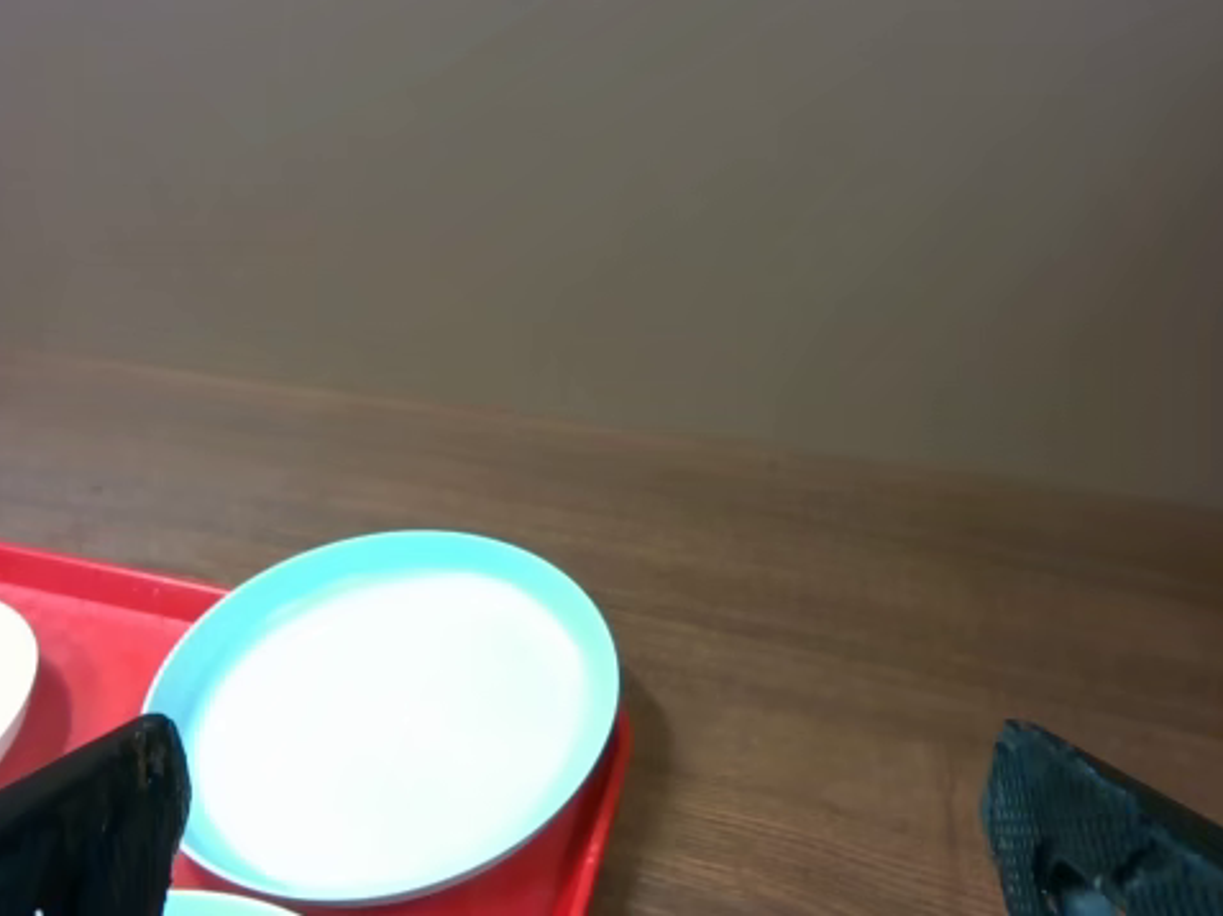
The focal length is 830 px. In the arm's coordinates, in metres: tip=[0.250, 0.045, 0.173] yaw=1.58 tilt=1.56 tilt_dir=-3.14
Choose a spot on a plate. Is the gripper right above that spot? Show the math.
Plate: pixel (385, 689)
Spot straight below the gripper: below the picture
Offset right in the picture ≈ -0.080 m
Offset up in the picture ≈ 0.209 m
Picture right, in the arm's axes = (cos(yaw), sin(yaw)) = (cos(1.58), sin(1.58)) = (-0.009, 1.000)
Picture up, in the arm's axes = (-sin(yaw), cos(yaw)) = (-1.000, -0.009)
Move = offset right × picture right + offset up × picture up = -0.080 × (-0.009, 1.000) + 0.209 × (-1.000, -0.009) = (-0.208, -0.082) m
Goal = tip + move = (0.250, 0.045) + (-0.208, -0.082) = (0.042, -0.037) m
Length of the move = √((-0.208)² + (-0.082)²) = 0.224 m
Lined up (within 0.02 m)? 0.224 ≥ 0.02, so no
